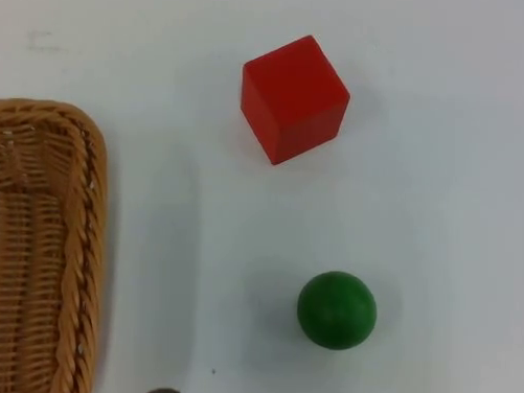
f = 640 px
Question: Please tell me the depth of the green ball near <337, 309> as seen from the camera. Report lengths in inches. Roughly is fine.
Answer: 14

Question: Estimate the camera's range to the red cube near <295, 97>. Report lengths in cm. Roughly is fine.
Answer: 38

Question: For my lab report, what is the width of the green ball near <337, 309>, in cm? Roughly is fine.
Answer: 4

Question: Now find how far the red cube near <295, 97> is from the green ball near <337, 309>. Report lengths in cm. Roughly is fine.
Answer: 13

